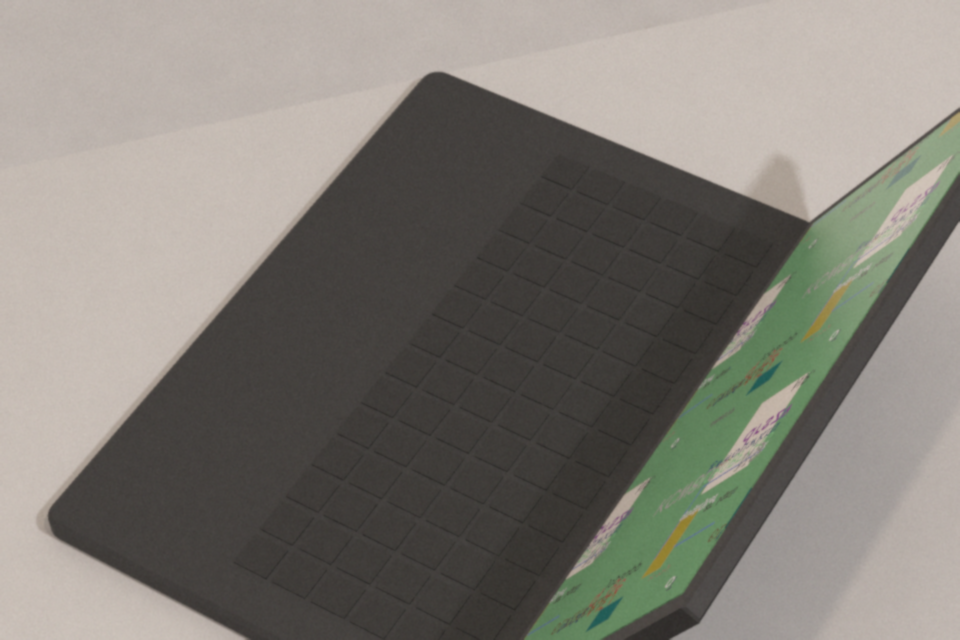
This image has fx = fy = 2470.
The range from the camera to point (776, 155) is one thousand one hundred sixty millimetres.
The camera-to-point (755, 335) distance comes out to one thousand twenty-six millimetres.
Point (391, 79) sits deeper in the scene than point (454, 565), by one thousand two hundred eighty-six millimetres.
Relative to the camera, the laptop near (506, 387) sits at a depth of one thousand sixty-one millimetres.
